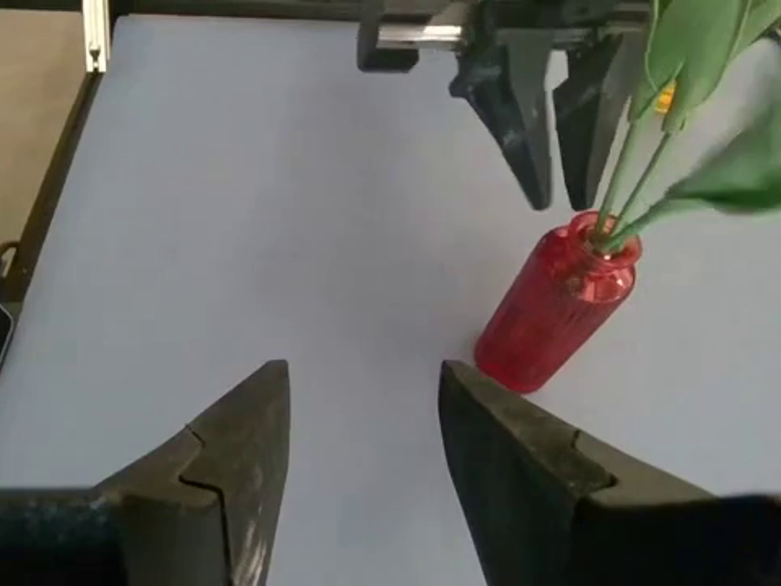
[INFO] claw tip to the red vase at pixel (573, 285) distance: 18.7 centimeters.
